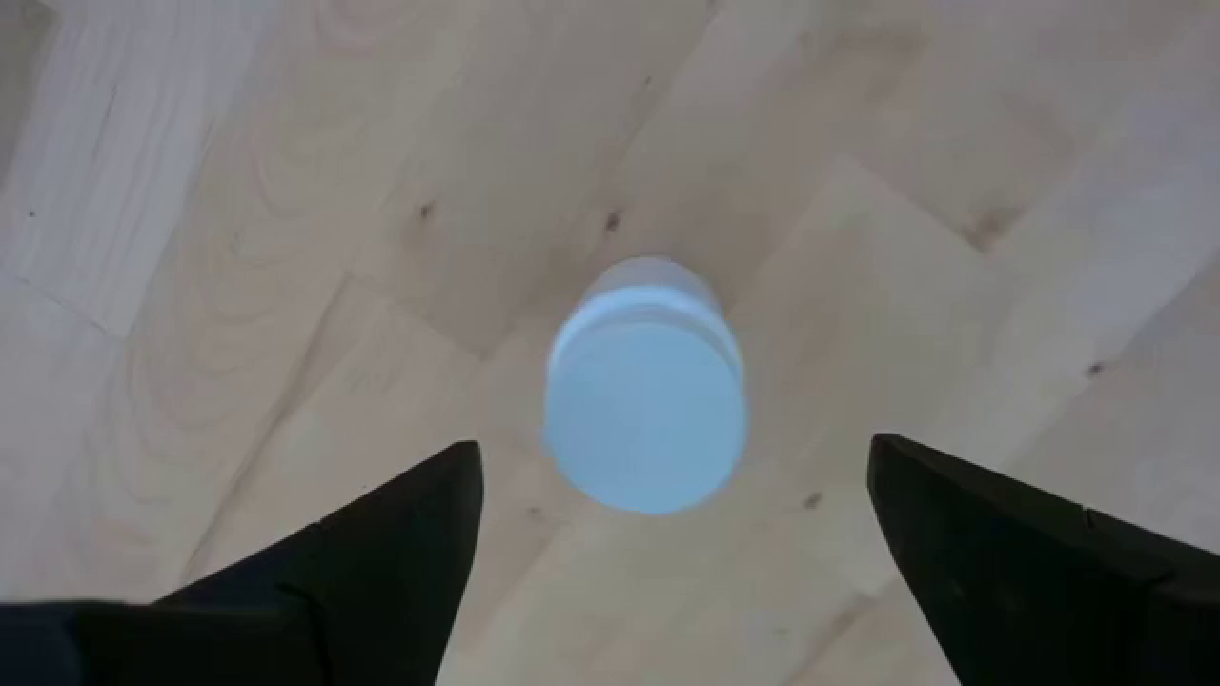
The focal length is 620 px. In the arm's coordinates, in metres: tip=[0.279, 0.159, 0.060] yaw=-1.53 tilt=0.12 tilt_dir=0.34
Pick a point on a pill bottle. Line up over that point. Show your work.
Pill bottle: pixel (645, 389)
Going straight down, the gripper lands at: (672, 457)
Error right in the picture ~ -0.004 m
Error up in the picture ~ 0.013 m
Picture right, in the arm's axes = (cos(yaw), sin(yaw)) = (cos(-1.53), sin(-1.53)) = (0.041, -0.999)
Picture up, in the arm's axes = (-sin(yaw), cos(yaw)) = (0.999, 0.041)
Move = error right * picture right + error up * picture up = -0.004 * (0.041, -0.999) + 0.013 * (0.999, 0.041) = (0.013, 0.005) m
Target = tip + move = (0.279, 0.159) + (0.013, 0.005) = (0.292, 0.164) m
Distance to move = sqrt(0.013**2 + 0.005**2) = 0.014 m
Lined up already (within 0.02 m)? 0.014 < 0.02, so yes
